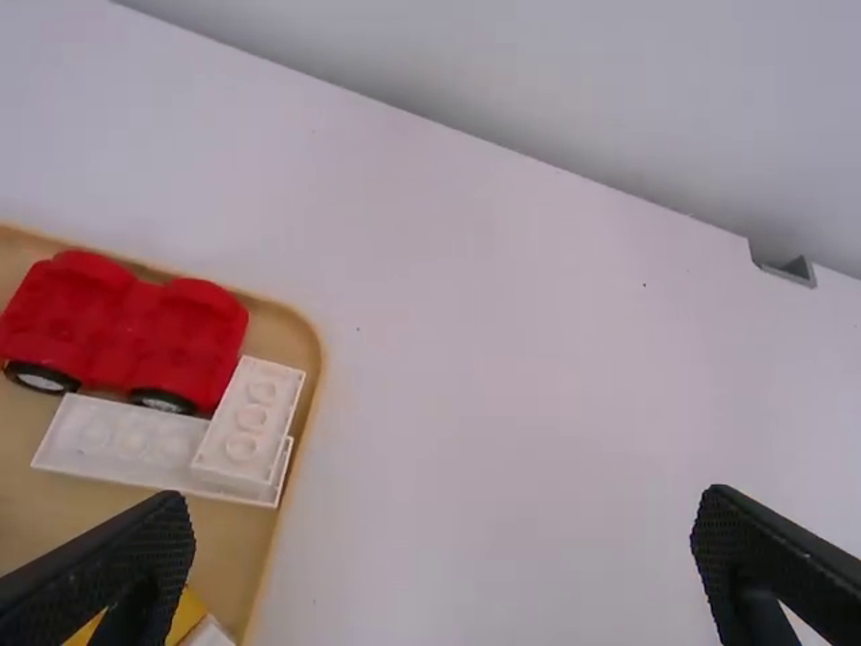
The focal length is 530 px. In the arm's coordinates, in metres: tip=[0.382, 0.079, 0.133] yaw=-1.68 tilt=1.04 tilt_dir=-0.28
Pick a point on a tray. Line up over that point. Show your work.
Tray: at (293, 334)
Going straight down, the gripper lands at: (334, 599)
Error right in the image ≈ -0.036 m
Error up in the image ≈ 0.123 m
Image right, in the arm's axes = (cos(yaw), sin(yaw)) = (cos(-1.68), sin(-1.68)) = (-0.109, -0.994)
Image up, in the arm's axes = (-sin(yaw), cos(yaw)) = (0.994, -0.109)
Move = error right · image right + error up · image up = -0.036 · (-0.109, -0.994) + 0.123 · (0.994, -0.109) = (0.126, 0.022) m
Target = tip + move = (0.382, 0.079) + (0.126, 0.022) = (0.508, 0.101) m
Distance to move = √(0.126² + 0.022²) = 0.128 m
Lined up already (within 0.02 m)? 0.128 ≥ 0.02, so no
